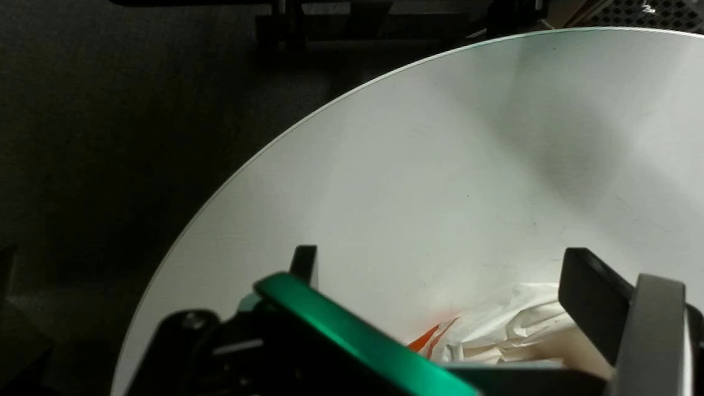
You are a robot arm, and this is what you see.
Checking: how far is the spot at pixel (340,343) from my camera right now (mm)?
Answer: 90 millimeters.
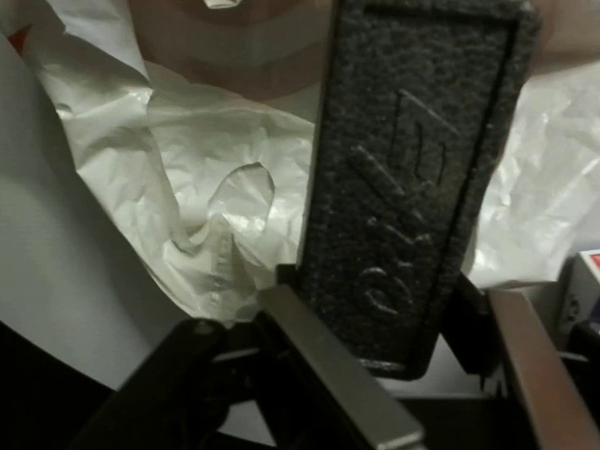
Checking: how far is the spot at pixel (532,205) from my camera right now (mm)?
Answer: 208 millimeters.
